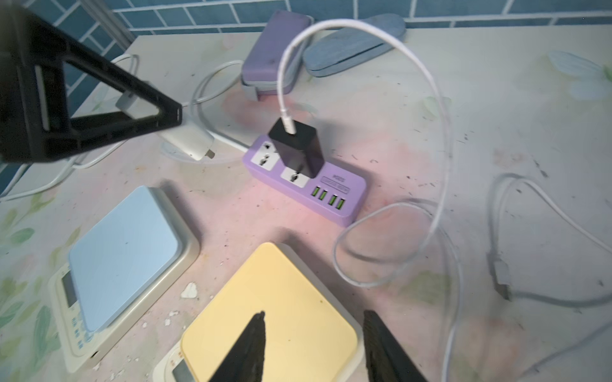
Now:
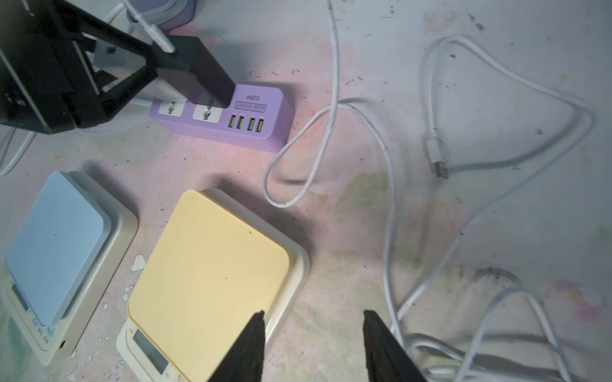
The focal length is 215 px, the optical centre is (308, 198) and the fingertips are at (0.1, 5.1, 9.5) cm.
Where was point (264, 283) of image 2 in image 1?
[328, 357]
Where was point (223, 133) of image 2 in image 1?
[305, 198]
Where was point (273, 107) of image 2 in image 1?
[355, 192]
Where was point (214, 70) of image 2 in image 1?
[318, 151]
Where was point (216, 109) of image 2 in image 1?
[304, 176]
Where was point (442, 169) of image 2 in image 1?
[508, 292]
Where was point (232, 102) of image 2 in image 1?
[318, 176]
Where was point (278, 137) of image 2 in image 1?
[352, 216]
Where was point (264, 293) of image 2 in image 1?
[327, 366]
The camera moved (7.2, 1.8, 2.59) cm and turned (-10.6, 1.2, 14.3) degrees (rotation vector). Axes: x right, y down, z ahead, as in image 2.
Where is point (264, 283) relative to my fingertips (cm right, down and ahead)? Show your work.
Match in image 1: (328, 357)
Lens distortion: small
Without the rotation = (328, 357) rotated by (10.6, -1.2, -14.3) degrees = (352, 294)
Parallax in x = 352 - 264 = 88 px
Pixels from centre = 352 - 308 = 44 px
Depth = (focal length * move right - pixels from centre * move ahead) / parallax = (215 * 7.2 - 44 * 2.59) / 88 = (1548 - 113.96) / 88 = 1434.04 / 88 = 16.3 cm
Right of the camera ≈ -3.4 cm
Down from the camera ≈ 6.0 cm
Offset = (right, down, depth) - fingertips = (-3.4, 6.0, 16.3) - (0.1, 5.1, 9.5) = (-3.5, 0.9, 6.8) cm
Between the fingers? no
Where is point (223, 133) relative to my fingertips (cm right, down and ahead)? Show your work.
Match in image 1: (305, 198)
Lens distortion: small
Without the rotation = (305, 198) rotated by (10.6, -1.2, -14.3) degrees = (296, 160)
Parallax in x = 296 - 223 = 73 px
Pixels from centre = 296 - 308 = -12 px
Depth = (focal length * move right - pixels from centre * move ahead) / parallax = (215 * 7.2 - (-12) * 2.59) / 73 = (1548 - (-31.08)) / 73 = 1579.08 / 73 = 21.6 cm
Right of the camera ≈ -8.5 cm
Down from the camera ≈ -6.1 cm
Offset = (right, down, depth) - fingertips = (-8.5, -6.1, 21.6) - (0.1, 5.1, 9.5) = (-8.6, -11.2, 12.1) cm
Between the fingers? no
